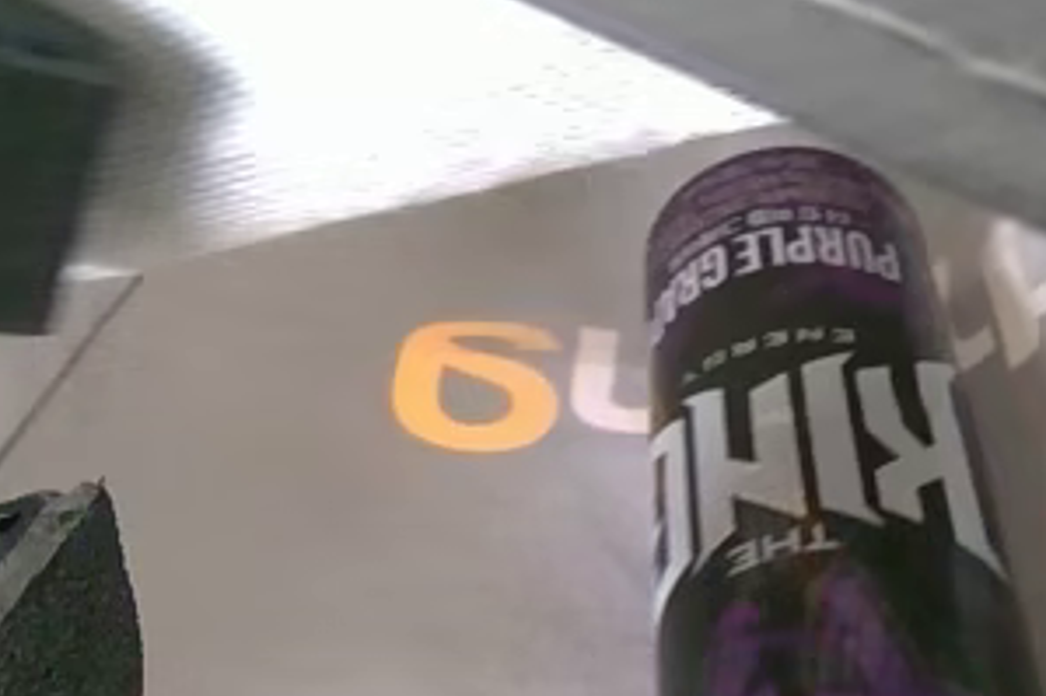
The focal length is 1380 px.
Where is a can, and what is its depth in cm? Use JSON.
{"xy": [848, 645], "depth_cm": 20.2}
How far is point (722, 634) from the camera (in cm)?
21.3
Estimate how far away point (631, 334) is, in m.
0.306
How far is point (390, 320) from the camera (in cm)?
31.3
